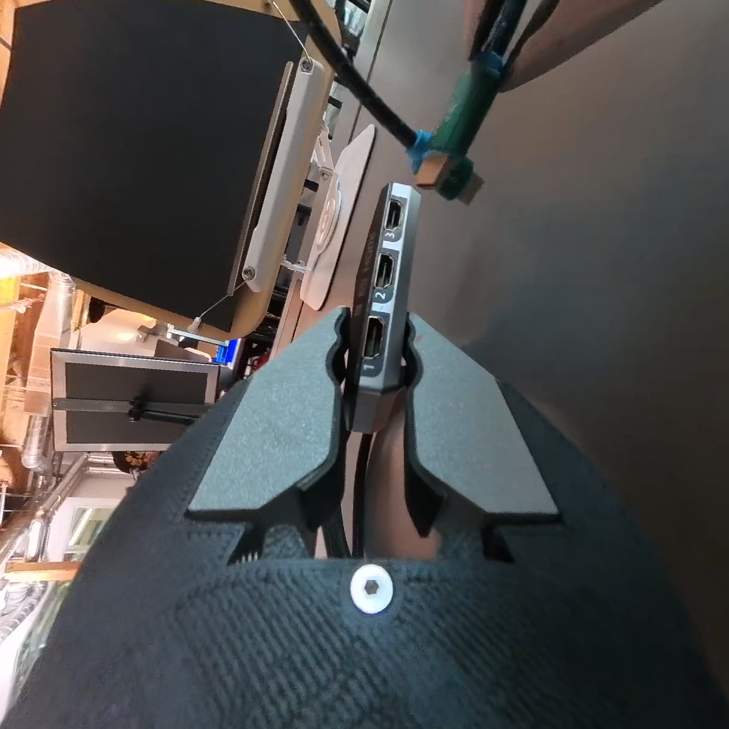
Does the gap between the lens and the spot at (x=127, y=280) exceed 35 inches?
nope

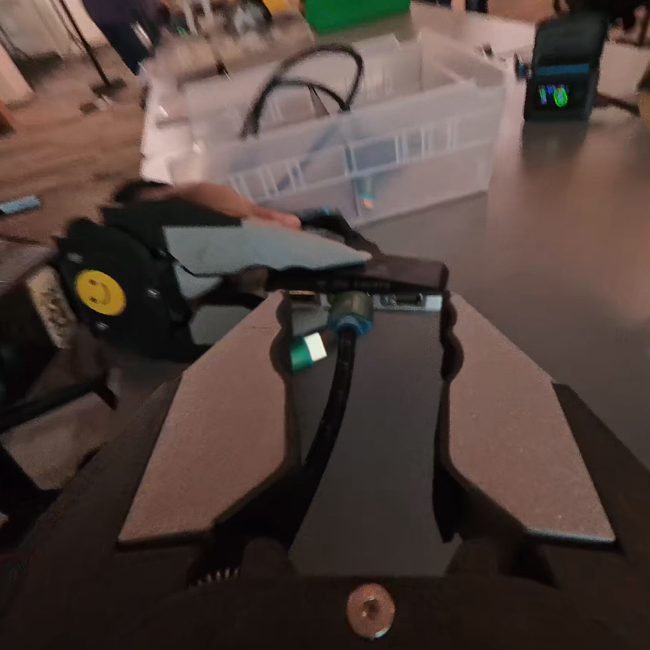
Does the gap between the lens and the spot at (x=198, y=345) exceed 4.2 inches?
yep

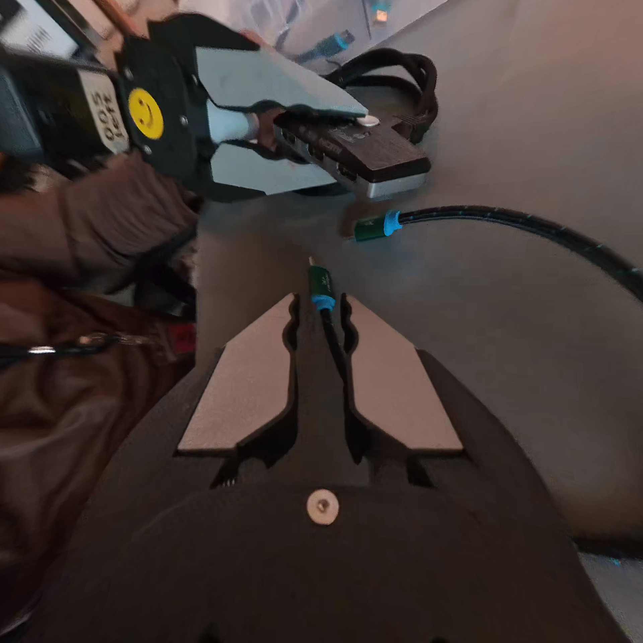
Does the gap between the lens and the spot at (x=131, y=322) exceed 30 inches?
nope

